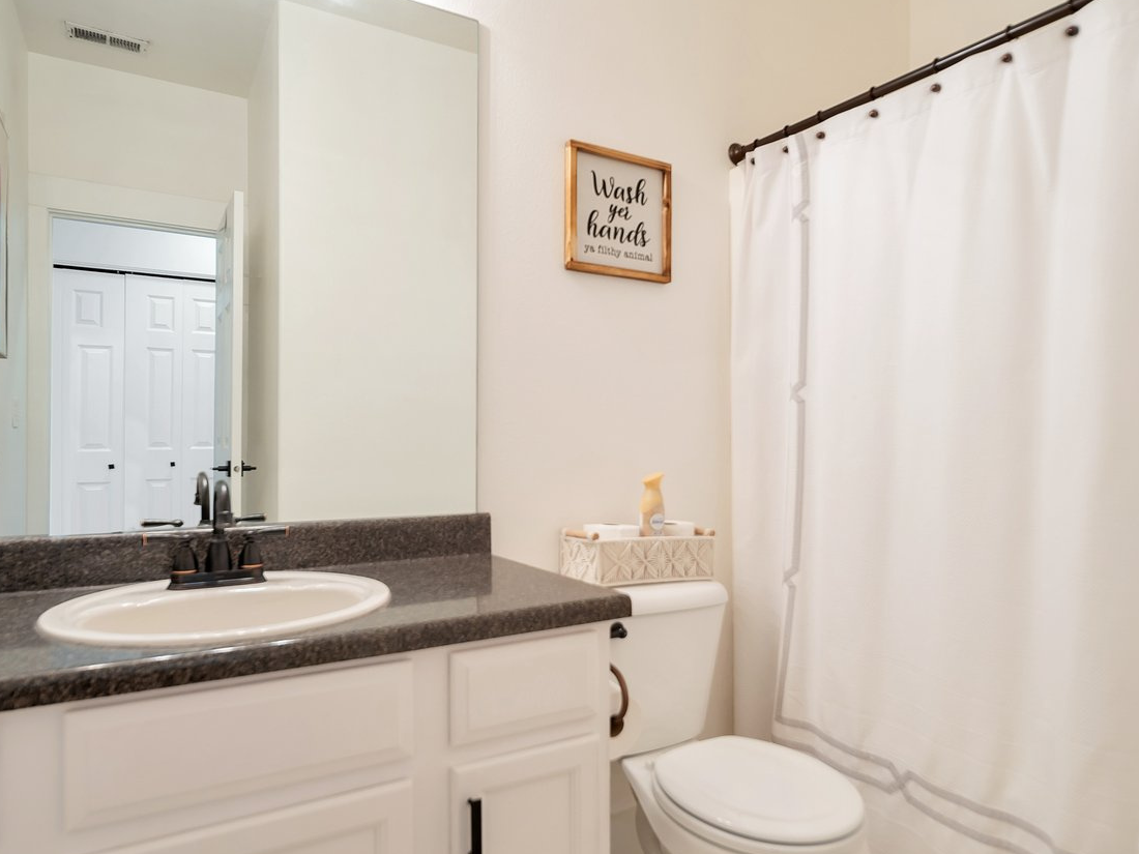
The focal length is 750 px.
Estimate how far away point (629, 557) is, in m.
1.733
